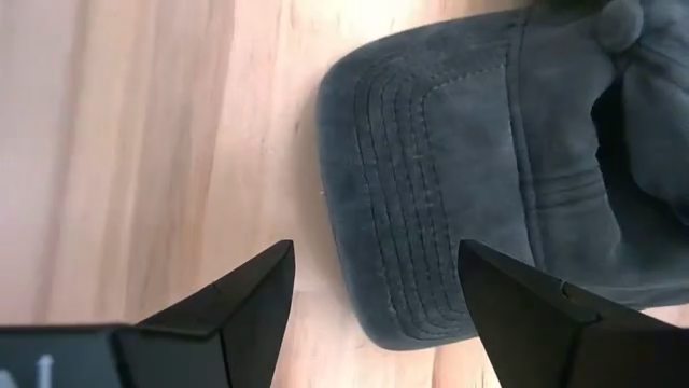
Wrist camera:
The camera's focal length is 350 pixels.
What is the depth value of the surface at (328, 318)?
6.3 inches
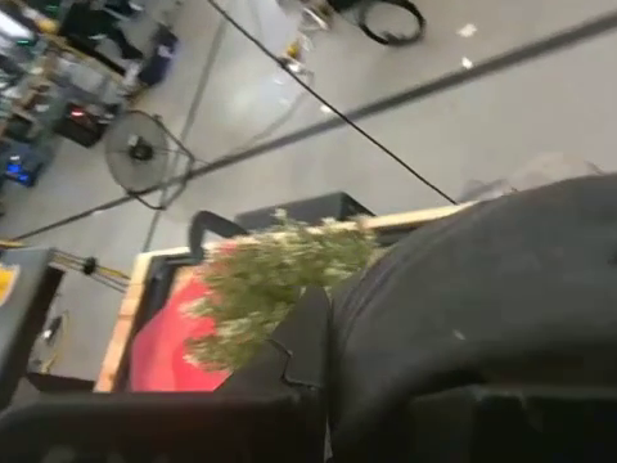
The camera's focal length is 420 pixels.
What is the depth value of the surface at (347, 300)?
3.7 inches
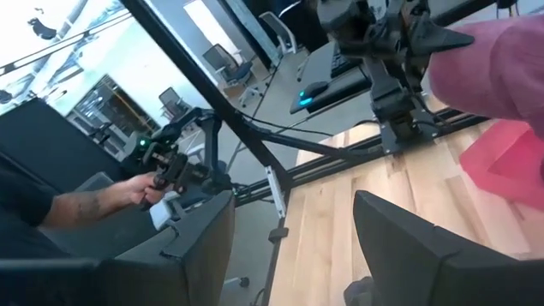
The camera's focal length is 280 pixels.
What is the depth value of the surface at (318, 243)?
25.3 inches
